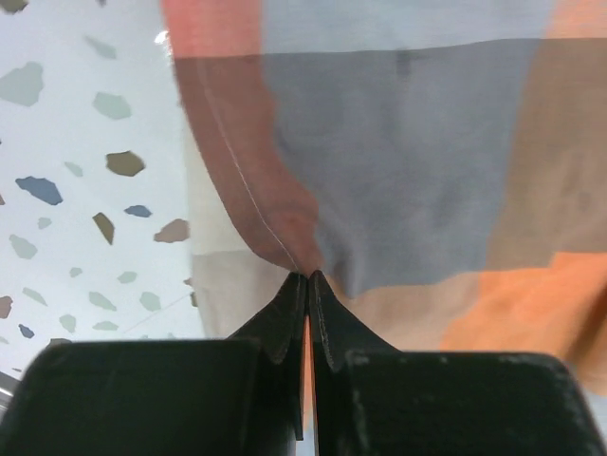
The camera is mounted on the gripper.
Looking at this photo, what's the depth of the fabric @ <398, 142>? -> 0.155 m or so.
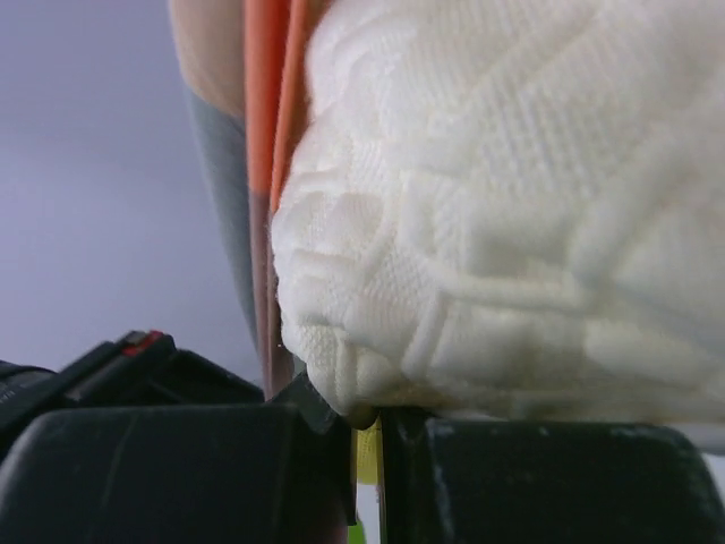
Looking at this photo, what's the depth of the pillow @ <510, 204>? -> 0.066 m or so.
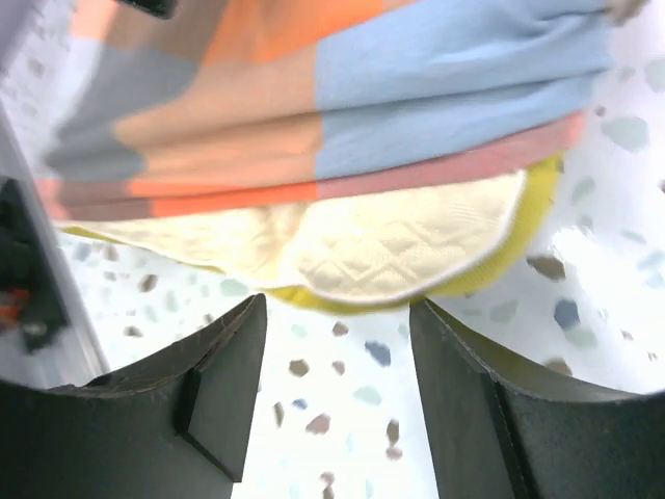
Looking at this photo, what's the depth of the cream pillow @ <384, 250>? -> 0.141 m or so.
